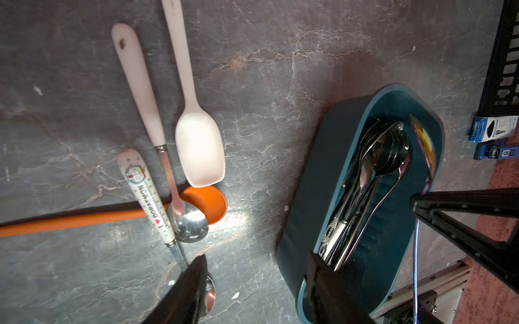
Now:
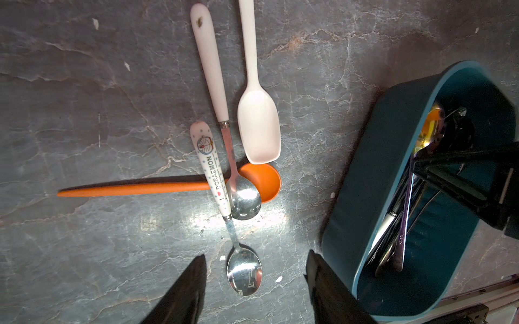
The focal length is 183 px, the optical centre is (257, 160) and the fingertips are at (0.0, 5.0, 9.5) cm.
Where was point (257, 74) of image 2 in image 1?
[195, 95]
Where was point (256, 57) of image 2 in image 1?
[192, 78]
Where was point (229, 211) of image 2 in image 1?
[172, 237]
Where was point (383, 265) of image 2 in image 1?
[339, 269]
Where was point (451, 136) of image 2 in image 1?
[390, 148]
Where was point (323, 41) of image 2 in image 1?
[266, 60]
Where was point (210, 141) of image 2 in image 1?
[141, 169]
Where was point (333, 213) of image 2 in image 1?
[287, 226]
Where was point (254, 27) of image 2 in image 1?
[186, 47]
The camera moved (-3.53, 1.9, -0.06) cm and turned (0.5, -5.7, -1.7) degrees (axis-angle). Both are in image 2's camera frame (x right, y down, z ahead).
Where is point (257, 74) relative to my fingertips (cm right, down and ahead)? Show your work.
Same point in image 1: (195, 95)
Lens distortion: small
Corrected for the turn = (195, 95) rotated by (-0.5, 5.7, 1.7) degrees = (217, 97)
Parallax in x = 217 − 257 = -40 px
Pixels from centre = 217 − 257 = -40 px
Depth = (focal length × move right − pixels from centre × move ahead) / parallax = (183 × (-3.53) − (-40) × (-0.06)) / (-40) = (-645.99 − 2.4) / (-40) = -648.39 / (-40) = 16.2 cm
Right of the camera ≈ 0.0 cm
Down from the camera ≈ -7.2 cm
Offset = (right, down, depth) − fingertips = (0.0, -7.2, 16.2) − (0.0, 5.0, 9.5) = (0.0, -12.2, 6.7) cm
Would closing now pinch that exact spot? no
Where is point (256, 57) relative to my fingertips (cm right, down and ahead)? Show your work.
Same point in image 1: (192, 78)
Lens distortion: small
Corrected for the turn = (192, 78) rotated by (-0.5, 5.7, 1.7) degrees = (214, 81)
Parallax in x = 214 − 256 = -42 px
Pixels from centre = 214 − 257 = -43 px
Depth = (focal length × move right − pixels from centre × move ahead) / parallax = (183 × (-3.53) − (-43) × (-0.06)) / (-42) = (-645.99 − 2.58) / (-42) = -648.57 / (-42) = 15.4 cm
Right of the camera ≈ -0.1 cm
Down from the camera ≈ -8.1 cm
Offset = (right, down, depth) − fingertips = (-0.1, -8.1, 15.4) − (0.0, 5.0, 9.5) = (-0.1, -13.1, 5.9) cm
Would closing now pinch that exact spot? no
